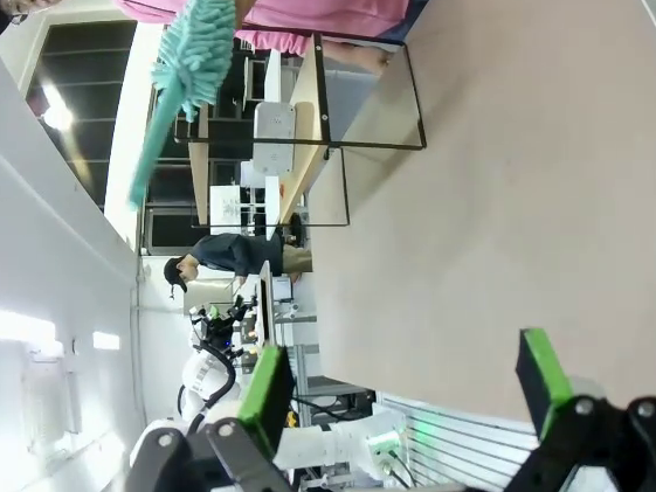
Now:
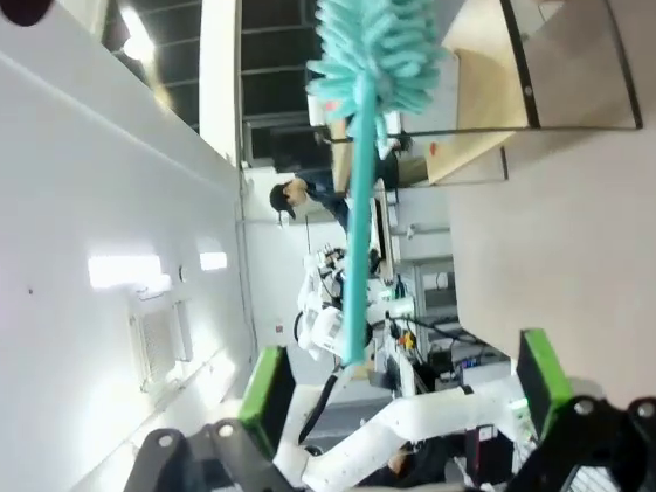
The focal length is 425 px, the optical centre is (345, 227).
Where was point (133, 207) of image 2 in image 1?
[34, 269]
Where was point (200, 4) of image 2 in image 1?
[120, 84]
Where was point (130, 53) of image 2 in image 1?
[49, 121]
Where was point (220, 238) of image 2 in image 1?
[114, 321]
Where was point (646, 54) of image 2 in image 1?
[430, 90]
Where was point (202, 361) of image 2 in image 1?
[92, 438]
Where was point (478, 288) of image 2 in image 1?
[333, 331]
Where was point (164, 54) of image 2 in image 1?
[81, 129]
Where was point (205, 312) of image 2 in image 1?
[96, 389]
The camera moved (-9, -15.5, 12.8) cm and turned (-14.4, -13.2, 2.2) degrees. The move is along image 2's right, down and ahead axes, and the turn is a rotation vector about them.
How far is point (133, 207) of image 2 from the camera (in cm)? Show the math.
In image 1: (34, 269)
Lens distortion: too large to triangulate
Estimated depth: about 271.0 cm
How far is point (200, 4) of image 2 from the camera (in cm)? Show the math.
In image 1: (120, 84)
Lens distortion: too large to triangulate
Estimated depth: about 551.7 cm
